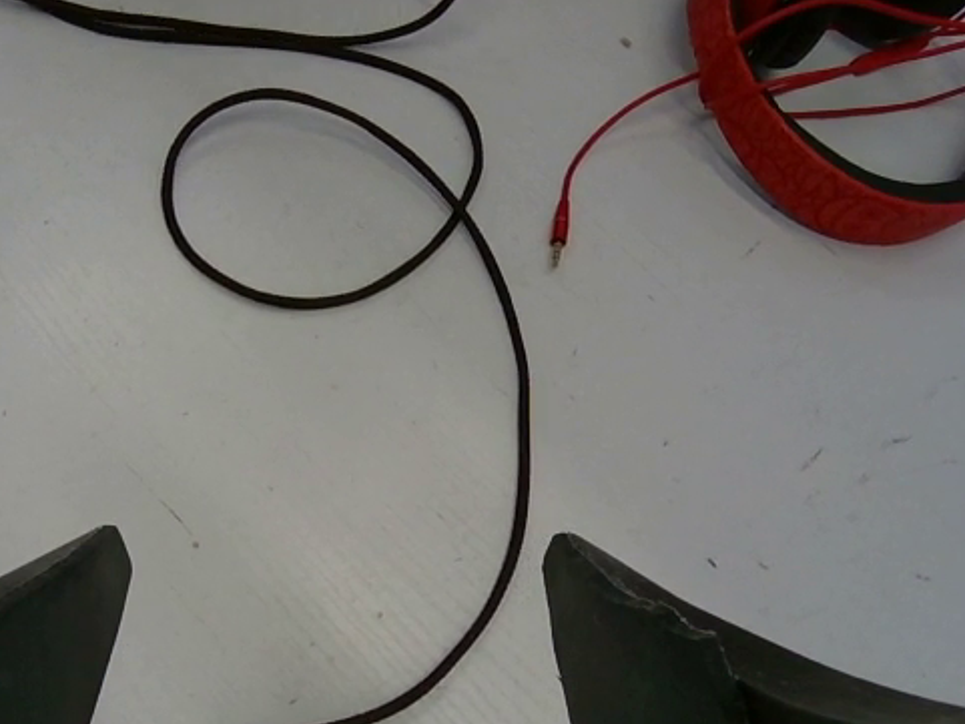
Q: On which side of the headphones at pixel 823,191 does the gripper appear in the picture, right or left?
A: left
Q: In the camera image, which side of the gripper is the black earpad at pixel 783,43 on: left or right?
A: right
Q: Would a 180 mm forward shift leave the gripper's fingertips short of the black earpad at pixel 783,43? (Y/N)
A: Y
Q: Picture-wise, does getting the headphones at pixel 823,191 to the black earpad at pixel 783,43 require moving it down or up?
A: up
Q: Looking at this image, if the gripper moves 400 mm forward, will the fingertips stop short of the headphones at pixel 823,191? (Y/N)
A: N
